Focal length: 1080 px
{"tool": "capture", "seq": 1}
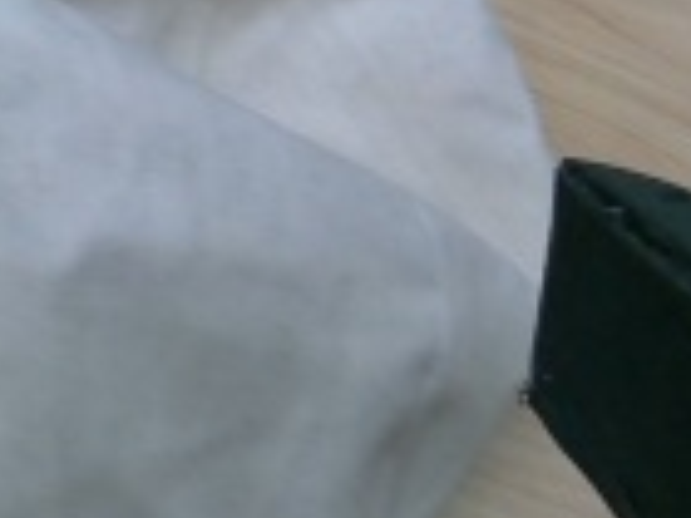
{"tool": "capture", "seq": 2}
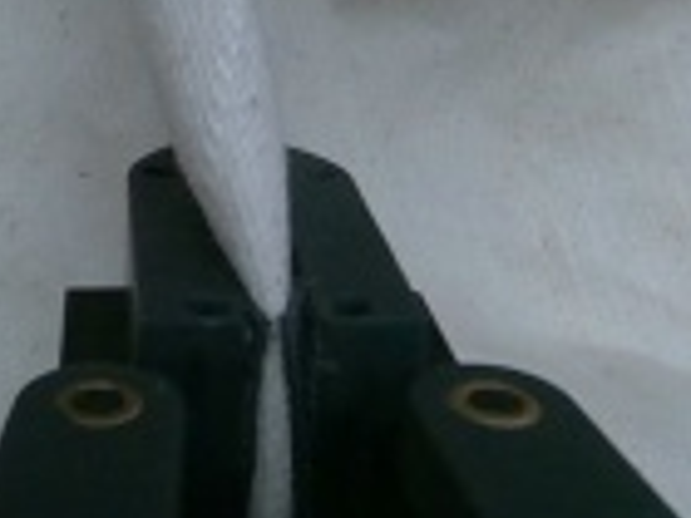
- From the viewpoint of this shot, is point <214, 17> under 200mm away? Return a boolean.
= True
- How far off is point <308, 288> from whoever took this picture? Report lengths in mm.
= 83
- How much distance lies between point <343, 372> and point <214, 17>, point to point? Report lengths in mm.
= 31
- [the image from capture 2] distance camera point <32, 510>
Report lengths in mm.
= 60
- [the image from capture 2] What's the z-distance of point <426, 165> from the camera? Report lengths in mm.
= 179
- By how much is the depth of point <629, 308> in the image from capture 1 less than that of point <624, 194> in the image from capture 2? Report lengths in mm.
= 92
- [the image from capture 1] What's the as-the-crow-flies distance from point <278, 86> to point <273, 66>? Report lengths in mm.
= 5
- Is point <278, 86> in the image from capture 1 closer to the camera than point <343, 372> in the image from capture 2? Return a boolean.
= False
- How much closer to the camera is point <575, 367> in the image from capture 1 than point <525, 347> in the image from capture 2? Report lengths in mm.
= 82
